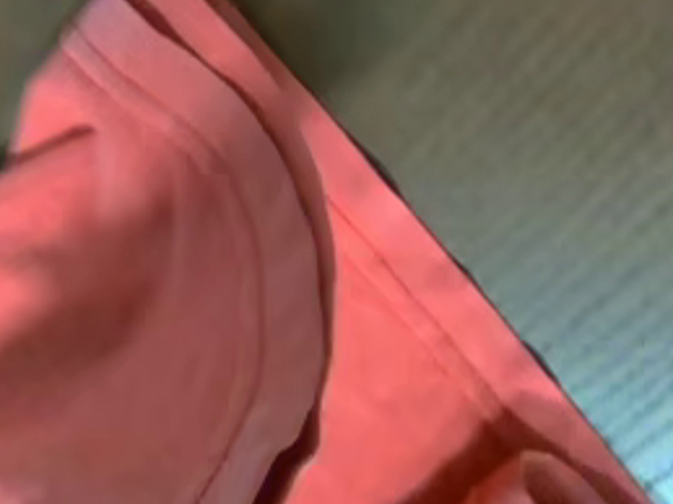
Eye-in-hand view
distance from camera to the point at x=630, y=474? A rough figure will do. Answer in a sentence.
In this image, the depth of the point at x=630, y=474 is roughly 202mm.
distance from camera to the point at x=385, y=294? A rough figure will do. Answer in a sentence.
In this image, the depth of the point at x=385, y=294 is roughly 202mm.
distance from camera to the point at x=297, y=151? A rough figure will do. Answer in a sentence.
In this image, the depth of the point at x=297, y=151 is roughly 197mm.
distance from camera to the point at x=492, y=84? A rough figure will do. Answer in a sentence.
In this image, the depth of the point at x=492, y=84 is roughly 190mm.
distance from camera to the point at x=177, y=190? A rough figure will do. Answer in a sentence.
In this image, the depth of the point at x=177, y=190 is roughly 206mm.
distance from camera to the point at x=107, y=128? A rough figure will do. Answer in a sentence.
In this image, the depth of the point at x=107, y=128 is roughly 207mm.
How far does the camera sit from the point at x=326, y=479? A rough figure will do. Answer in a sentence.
From the viewpoint of this photo, the point at x=326, y=479 is 215mm away.
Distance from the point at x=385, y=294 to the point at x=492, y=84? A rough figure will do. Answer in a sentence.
From the point at x=492, y=84 to the point at x=385, y=294 it is 52mm.
